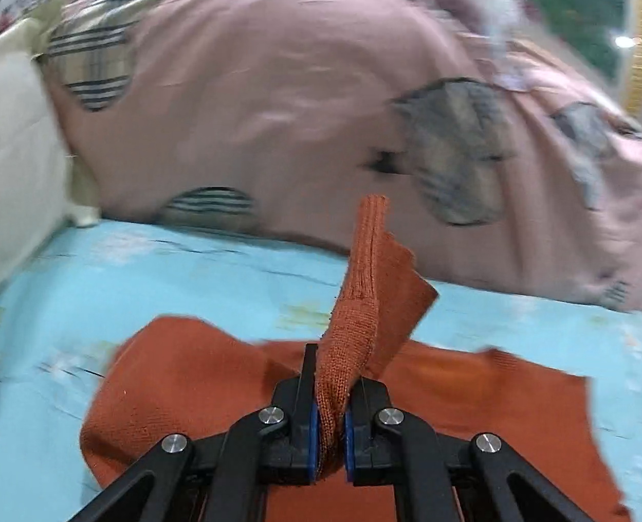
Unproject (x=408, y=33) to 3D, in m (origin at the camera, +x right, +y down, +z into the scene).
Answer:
(0.098, -0.264, 0.289)

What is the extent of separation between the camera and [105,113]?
0.320 metres

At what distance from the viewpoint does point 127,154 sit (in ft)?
1.148

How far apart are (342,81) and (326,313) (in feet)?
0.853

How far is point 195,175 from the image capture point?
36.8cm

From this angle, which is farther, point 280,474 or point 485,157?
point 485,157

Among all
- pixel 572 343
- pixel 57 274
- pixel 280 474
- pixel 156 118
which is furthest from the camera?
pixel 572 343

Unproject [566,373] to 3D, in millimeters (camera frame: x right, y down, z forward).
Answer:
(337, 151, 321)

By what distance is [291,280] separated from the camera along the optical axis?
37.2 centimetres

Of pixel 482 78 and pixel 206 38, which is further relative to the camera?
pixel 482 78

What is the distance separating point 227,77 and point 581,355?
2.109ft

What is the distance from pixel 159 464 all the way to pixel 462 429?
11.80 inches

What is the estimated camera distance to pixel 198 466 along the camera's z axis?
0.059 metres

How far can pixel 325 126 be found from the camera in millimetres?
336

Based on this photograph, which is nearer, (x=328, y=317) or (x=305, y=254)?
(x=328, y=317)

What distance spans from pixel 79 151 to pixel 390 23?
442 mm

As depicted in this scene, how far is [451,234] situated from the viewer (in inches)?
16.07

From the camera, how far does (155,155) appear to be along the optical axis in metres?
0.352

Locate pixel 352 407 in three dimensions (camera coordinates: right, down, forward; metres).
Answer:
(0.008, 0.040, 0.080)

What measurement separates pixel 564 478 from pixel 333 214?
1.412ft

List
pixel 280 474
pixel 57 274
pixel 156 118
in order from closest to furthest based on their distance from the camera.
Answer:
pixel 280 474, pixel 57 274, pixel 156 118

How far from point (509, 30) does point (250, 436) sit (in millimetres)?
640

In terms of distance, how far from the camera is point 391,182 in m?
0.371
